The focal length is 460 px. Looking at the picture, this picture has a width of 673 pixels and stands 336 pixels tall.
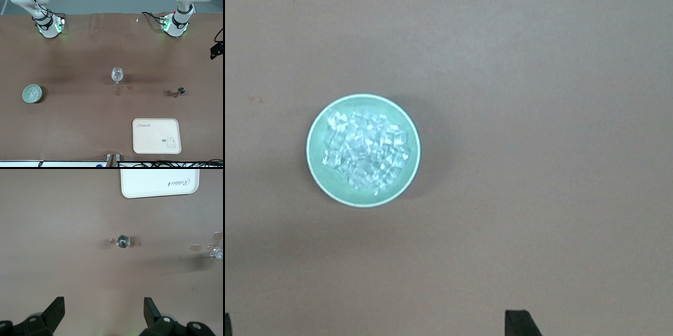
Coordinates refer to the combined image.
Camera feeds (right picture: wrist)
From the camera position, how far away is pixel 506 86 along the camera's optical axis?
0.594 meters

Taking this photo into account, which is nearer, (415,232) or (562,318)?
(415,232)

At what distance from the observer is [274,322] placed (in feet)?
2.014

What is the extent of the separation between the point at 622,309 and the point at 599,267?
6.9cm

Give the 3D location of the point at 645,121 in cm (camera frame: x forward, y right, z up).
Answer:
(61.9, 25.0, 6.1)

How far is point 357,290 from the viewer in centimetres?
61.8

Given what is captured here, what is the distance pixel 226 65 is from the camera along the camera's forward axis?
55.3 centimetres

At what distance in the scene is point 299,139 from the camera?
578 mm

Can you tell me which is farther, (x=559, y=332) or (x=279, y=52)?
(x=559, y=332)

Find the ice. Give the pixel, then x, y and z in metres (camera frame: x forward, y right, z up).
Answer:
(364, 152), at (0.562, -0.106, 0.020)

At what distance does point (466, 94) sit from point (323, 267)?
29.6 cm

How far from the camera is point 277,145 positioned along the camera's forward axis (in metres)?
0.576

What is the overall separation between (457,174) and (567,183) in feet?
0.472

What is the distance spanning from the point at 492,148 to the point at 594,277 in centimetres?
22.5

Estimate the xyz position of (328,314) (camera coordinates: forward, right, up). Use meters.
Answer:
(0.620, -0.165, -0.201)

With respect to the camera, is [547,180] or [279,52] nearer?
[279,52]

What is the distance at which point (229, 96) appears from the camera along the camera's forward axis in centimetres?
56.0

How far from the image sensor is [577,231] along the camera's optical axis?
63.5cm
